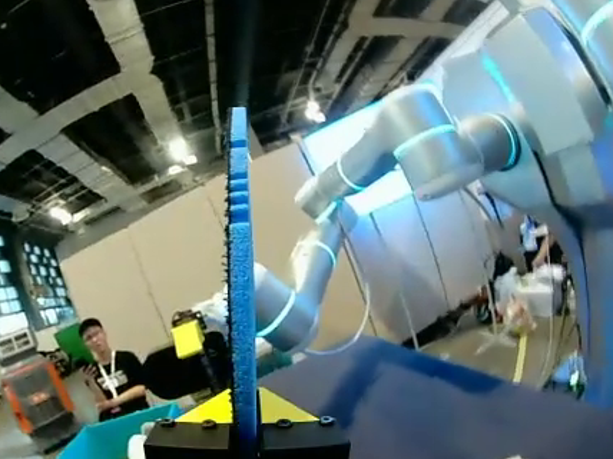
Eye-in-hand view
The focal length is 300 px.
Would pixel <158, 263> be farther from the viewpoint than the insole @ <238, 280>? yes
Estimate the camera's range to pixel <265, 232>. 2.28 m
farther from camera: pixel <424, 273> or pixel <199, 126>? pixel <199, 126>
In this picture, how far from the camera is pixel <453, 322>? 2.44 m
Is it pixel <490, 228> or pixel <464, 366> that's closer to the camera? pixel <464, 366>
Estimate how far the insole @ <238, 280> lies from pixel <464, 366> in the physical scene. 0.69 m
